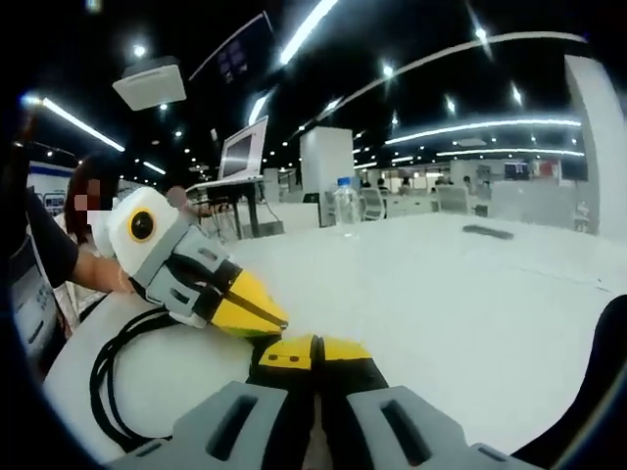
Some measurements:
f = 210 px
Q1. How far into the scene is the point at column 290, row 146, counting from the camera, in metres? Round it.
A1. 5.1 m or so.

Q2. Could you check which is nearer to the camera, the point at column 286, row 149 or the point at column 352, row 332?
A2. That's the point at column 352, row 332.

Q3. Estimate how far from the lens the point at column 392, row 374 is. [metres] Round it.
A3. That's 0.1 m.

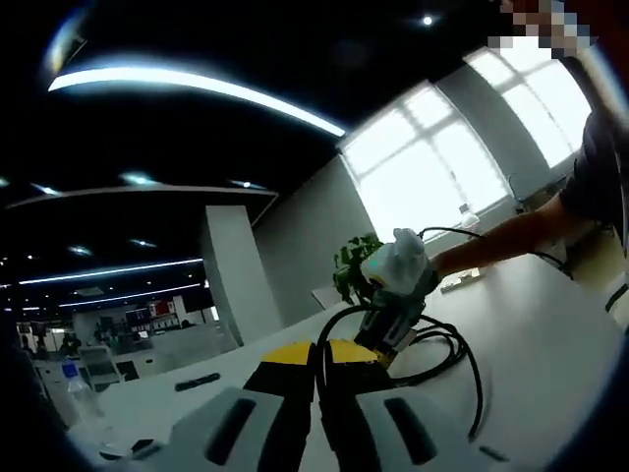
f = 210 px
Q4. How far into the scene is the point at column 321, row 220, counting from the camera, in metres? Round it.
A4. 3.1 m or so.

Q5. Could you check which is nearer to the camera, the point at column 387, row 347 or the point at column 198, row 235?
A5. That's the point at column 387, row 347.

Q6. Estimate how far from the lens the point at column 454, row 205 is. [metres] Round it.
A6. That's 2.0 m.

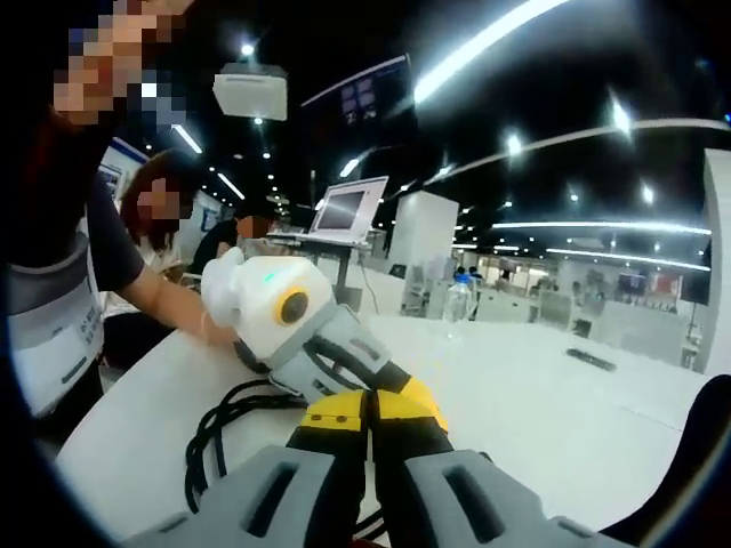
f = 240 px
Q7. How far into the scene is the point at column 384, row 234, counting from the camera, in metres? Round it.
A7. 5.6 m or so.

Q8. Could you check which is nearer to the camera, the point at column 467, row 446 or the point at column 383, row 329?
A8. That's the point at column 467, row 446.

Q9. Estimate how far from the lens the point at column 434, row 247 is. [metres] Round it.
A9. That's 4.9 m.

